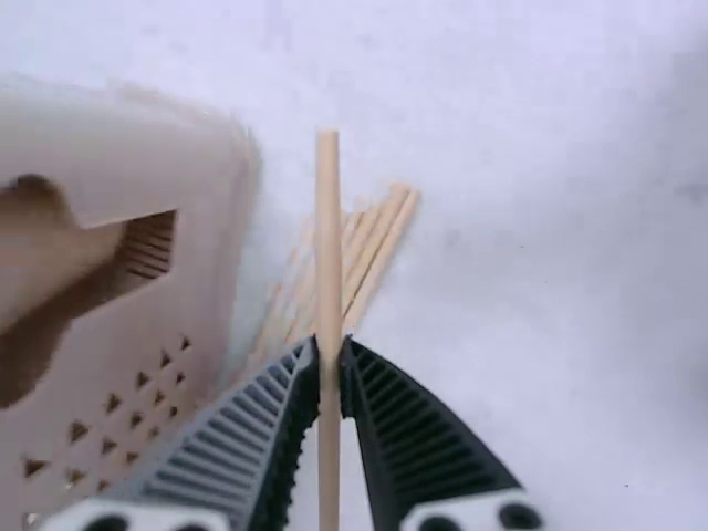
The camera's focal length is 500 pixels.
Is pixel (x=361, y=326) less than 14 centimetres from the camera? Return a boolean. False
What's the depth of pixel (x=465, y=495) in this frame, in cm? 8.0 centimetres.
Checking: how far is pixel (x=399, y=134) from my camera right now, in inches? 7.5 inches.
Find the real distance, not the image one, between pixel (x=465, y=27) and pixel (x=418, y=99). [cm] 2.9 centimetres.
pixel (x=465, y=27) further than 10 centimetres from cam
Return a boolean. True
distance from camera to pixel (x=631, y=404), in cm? 20.1 centimetres.
